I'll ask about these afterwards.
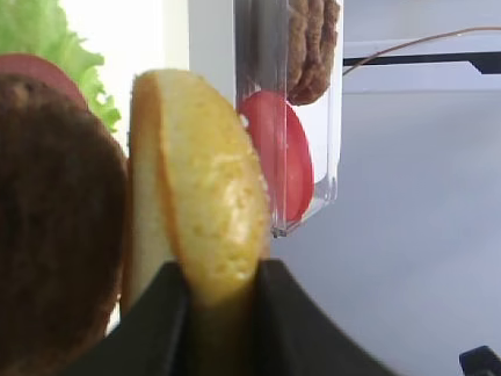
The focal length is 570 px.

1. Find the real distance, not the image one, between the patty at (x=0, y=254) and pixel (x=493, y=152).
Around 138.9 centimetres.
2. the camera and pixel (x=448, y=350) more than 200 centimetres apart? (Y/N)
N.
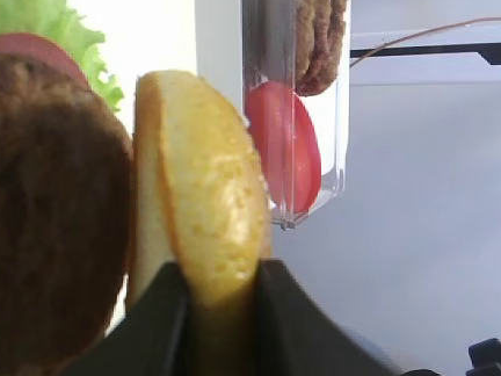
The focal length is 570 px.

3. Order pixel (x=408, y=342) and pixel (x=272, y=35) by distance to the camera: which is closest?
Pixel (x=272, y=35).
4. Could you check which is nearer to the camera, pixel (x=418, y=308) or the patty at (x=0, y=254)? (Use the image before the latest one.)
The patty at (x=0, y=254).
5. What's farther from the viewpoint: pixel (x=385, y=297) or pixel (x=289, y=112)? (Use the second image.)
Pixel (x=385, y=297).
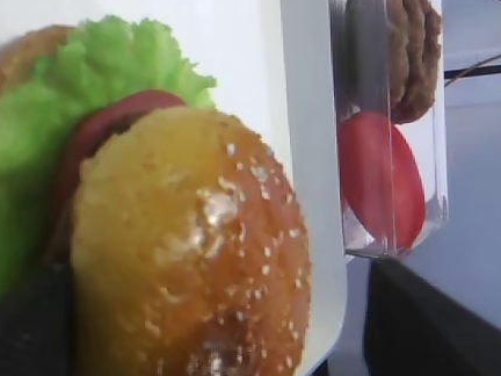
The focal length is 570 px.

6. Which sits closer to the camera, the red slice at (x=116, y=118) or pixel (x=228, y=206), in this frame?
Pixel (x=228, y=206).
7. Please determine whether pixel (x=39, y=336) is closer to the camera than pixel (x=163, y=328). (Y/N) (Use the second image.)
N.
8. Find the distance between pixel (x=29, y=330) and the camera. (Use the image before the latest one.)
Around 13.7 centimetres.
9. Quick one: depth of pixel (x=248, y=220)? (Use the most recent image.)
Around 11.8 centimetres.
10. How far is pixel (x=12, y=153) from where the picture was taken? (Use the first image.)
Around 13.1 centimetres.
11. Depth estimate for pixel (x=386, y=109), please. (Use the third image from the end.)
Around 142.4 centimetres.
